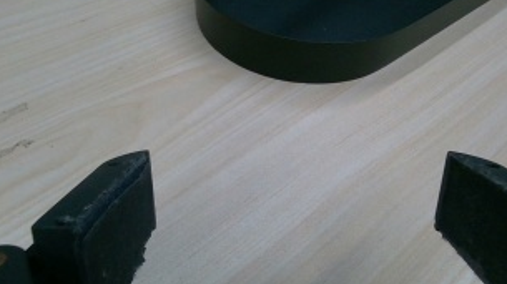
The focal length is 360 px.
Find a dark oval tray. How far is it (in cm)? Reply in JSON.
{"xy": [311, 14], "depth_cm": 25.8}
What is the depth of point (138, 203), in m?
0.08
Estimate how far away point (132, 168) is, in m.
0.08
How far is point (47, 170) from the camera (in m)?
0.18
